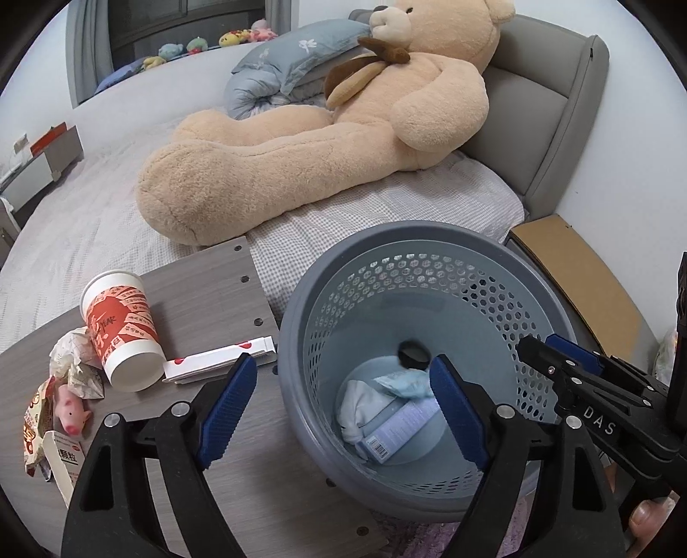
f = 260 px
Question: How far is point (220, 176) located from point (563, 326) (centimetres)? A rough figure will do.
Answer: 44 cm

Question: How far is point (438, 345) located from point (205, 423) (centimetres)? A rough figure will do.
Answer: 36 cm

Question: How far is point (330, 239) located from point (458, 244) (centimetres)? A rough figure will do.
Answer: 23 cm

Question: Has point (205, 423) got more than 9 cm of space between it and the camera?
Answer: no

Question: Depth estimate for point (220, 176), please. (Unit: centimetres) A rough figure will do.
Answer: 31 cm

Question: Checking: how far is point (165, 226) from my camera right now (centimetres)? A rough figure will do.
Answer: 30 cm

